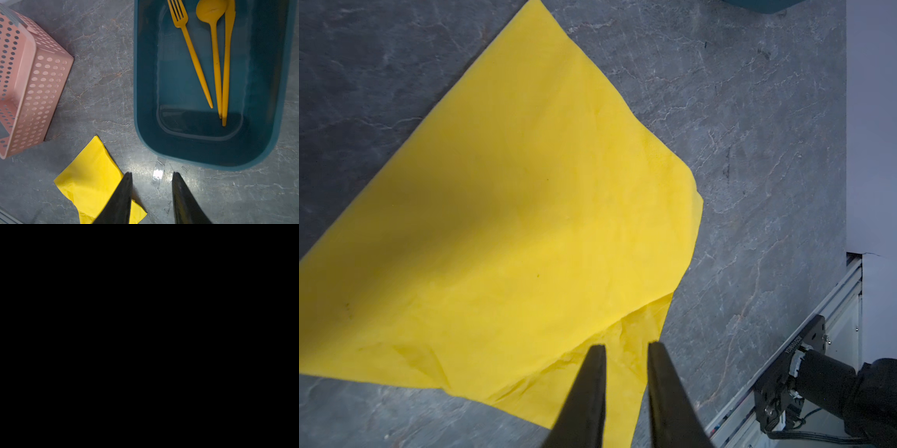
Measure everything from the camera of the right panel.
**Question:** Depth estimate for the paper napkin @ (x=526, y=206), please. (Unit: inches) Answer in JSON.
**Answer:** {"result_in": 6.2}

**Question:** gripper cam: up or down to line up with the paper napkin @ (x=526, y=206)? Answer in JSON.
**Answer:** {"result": "up"}

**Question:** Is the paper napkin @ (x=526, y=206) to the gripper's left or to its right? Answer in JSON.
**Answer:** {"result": "left"}

